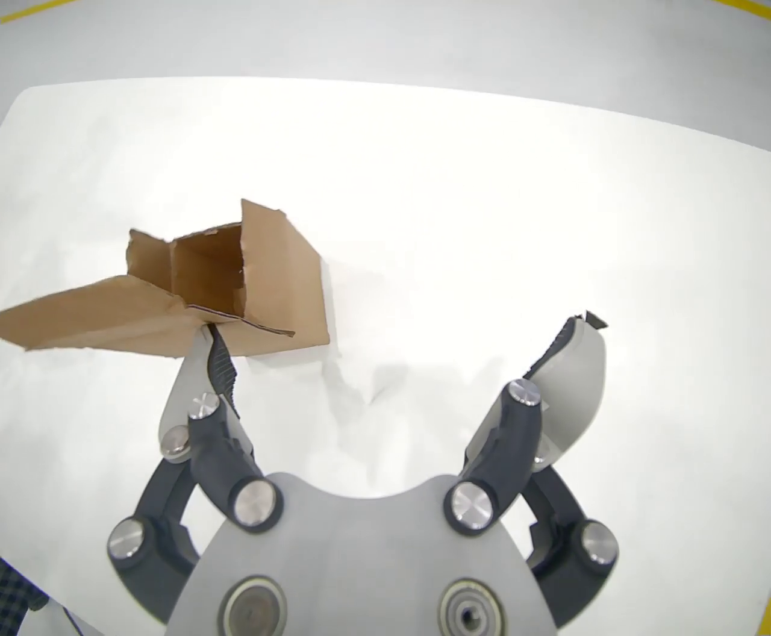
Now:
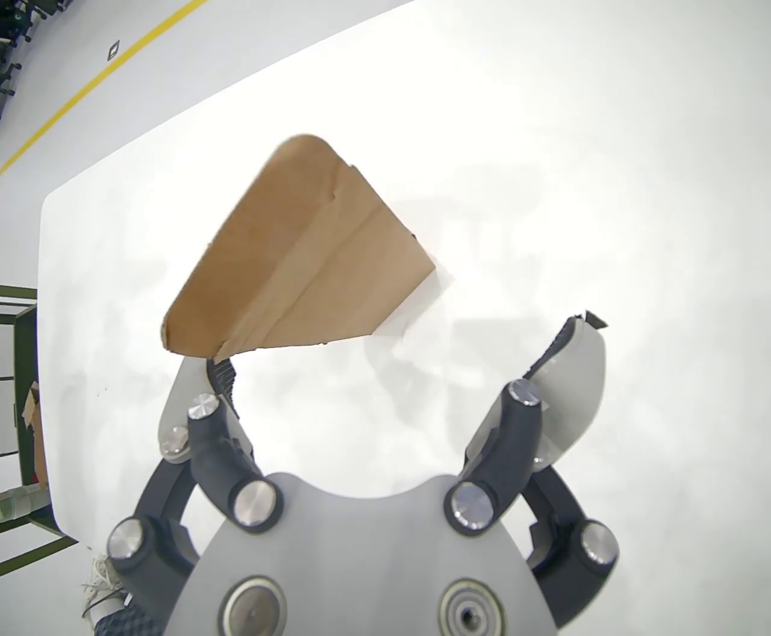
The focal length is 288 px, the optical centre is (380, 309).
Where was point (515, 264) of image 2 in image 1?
[496, 374]
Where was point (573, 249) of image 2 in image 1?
hidden
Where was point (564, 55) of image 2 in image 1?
[596, 207]
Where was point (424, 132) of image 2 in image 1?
[457, 219]
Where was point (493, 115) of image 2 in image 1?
[521, 233]
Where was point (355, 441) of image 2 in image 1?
hidden
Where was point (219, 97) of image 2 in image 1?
[266, 82]
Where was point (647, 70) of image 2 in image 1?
[656, 250]
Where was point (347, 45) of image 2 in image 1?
[415, 101]
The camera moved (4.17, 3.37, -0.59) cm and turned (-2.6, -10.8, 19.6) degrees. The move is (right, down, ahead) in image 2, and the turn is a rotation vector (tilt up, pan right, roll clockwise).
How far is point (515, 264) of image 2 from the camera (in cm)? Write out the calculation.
In image 1: (496, 374)
Lens distortion: small
With the camera's turn undone = (496, 374) rotated by (2.6, 10.8, -19.6) degrees = (578, 310)
Disparity in x = 578 − 515 = 63 px
Pixels from centre = 578 − 380 = 198 px
Depth = (focal length × move right − pixels from centre × move ahead) ÷ disparity = (288 × 4.17 − 198 × (-0.59)) ÷ 63 = (1200.96 − (-116.82)) ÷ 63 = 1317.78 ÷ 63 = 20.9 cm
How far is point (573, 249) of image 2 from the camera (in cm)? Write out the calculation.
In image 1: hidden, so can't triangulate
Depth ≈ 19.5 cm
